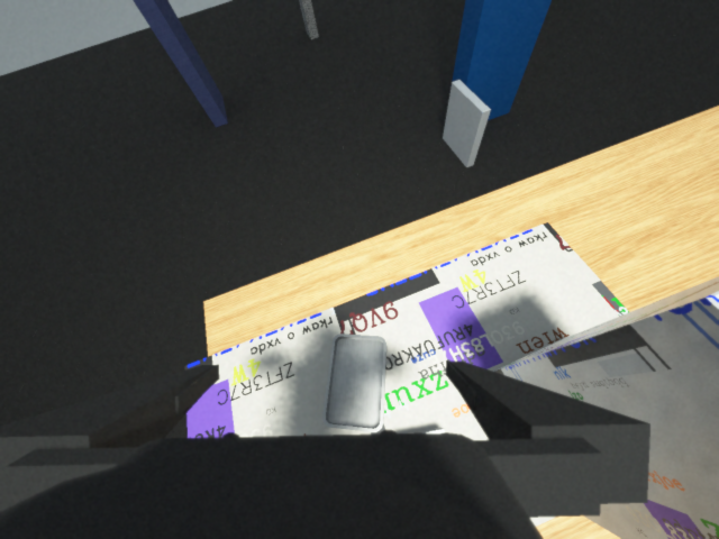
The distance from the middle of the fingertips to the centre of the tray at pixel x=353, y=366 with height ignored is 2 cm.
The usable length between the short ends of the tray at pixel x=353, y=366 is 9 cm.
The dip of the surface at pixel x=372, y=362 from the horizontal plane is 0°.
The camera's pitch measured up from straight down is 28°.
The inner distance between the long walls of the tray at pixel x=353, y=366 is 6 cm.
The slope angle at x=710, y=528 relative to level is 90°.
